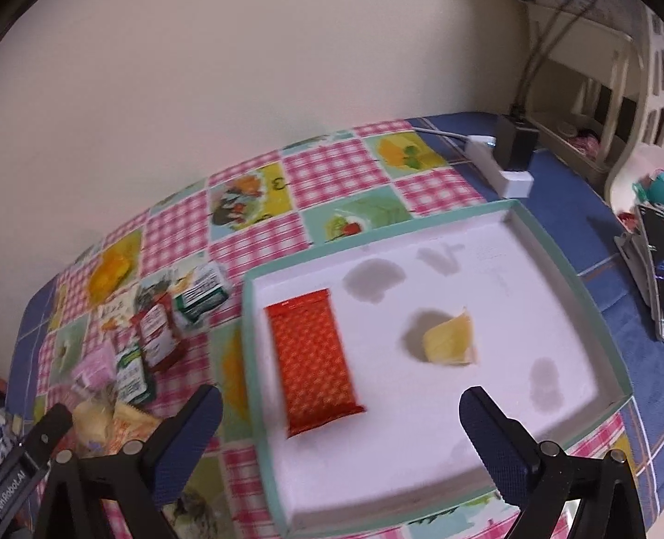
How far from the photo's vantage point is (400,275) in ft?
0.86

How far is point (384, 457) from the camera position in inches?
6.68

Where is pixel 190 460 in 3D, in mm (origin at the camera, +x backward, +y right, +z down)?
(-66, -45, 57)

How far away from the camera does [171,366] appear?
25.3 cm

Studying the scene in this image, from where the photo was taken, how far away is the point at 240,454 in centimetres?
19.0

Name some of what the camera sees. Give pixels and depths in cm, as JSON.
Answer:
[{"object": "white power strip", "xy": [513, 184], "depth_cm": 29.3}, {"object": "small yellow snack", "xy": [449, 343], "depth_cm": 18.0}, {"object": "red packet", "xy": [313, 362], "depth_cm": 21.5}]

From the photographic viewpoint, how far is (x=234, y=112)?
38.4 cm

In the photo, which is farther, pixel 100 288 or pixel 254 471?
pixel 100 288

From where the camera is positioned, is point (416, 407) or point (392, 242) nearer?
point (416, 407)

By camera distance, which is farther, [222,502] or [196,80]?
[196,80]

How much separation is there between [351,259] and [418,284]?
0.07 meters

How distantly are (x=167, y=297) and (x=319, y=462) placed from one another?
239 millimetres

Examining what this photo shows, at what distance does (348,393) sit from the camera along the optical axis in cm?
19.5

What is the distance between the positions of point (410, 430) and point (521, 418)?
0.09 meters

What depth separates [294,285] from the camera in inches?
10.95

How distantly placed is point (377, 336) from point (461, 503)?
0.15 metres

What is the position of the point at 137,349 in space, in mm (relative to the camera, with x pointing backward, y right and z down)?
(-244, -208, 78)

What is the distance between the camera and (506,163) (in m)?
0.29
